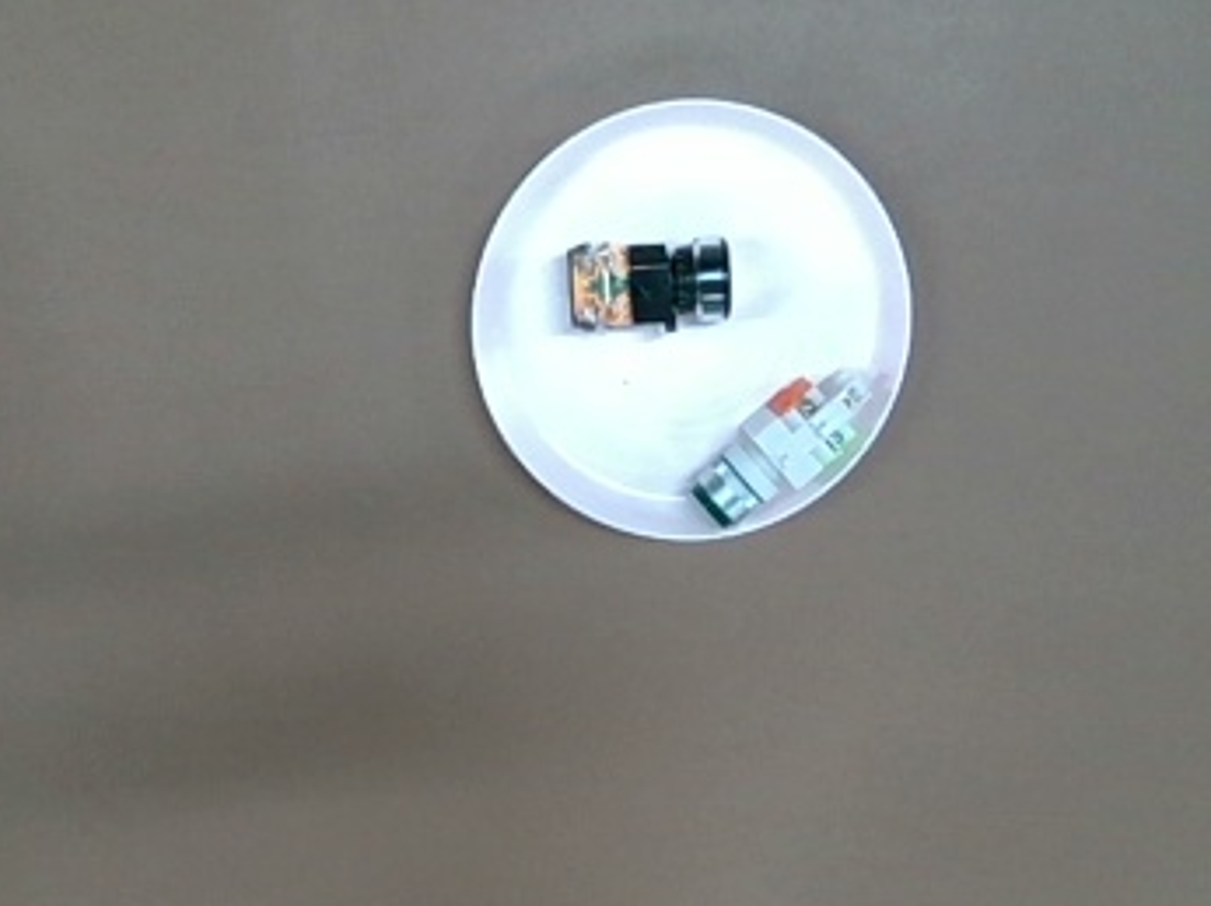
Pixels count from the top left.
Does the white plate at column 617, row 418 measure wider than 310 mm across?
1) No 2) Yes
=> 1
